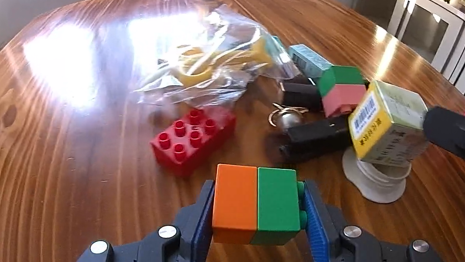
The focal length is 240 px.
**Question:** If I poke the right side of the red studded plastic brick at pixel x=182, y=146, as seen in the image, does it move closer to the orange-and-green block at pixel x=255, y=202?
(a) no
(b) yes
**Answer:** a

**Question:** Would a depth camera at this viewpoint give the yellow-orange block at pixel x=234, y=218 a lesser depth reading than the red studded plastic brick at pixel x=182, y=146?
(a) no
(b) yes
**Answer:** b

**Question:** Suppose the yellow-orange block at pixel x=234, y=218 and the red studded plastic brick at pixel x=182, y=146 traded containers that were each made to measure. Which would end up not fitting, the red studded plastic brick at pixel x=182, y=146 or the yellow-orange block at pixel x=234, y=218?
(a) the red studded plastic brick
(b) the yellow-orange block
**Answer:** a

**Question:** Would the red studded plastic brick at pixel x=182, y=146 overhang the gripper less than the yellow-orange block at pixel x=234, y=218 does?
(a) yes
(b) no
**Answer:** b

**Question:** If the arm was aimed at the orange-and-green block at pixel x=255, y=202 but stopped at the red studded plastic brick at pixel x=182, y=146, on which side of its target did it miss, left or right?
(a) right
(b) left
**Answer:** b

**Question:** Turn the image upside down: which of the red studded plastic brick at pixel x=182, y=146 or the yellow-orange block at pixel x=234, y=218 would now appear higher?
(a) the red studded plastic brick
(b) the yellow-orange block
**Answer:** b

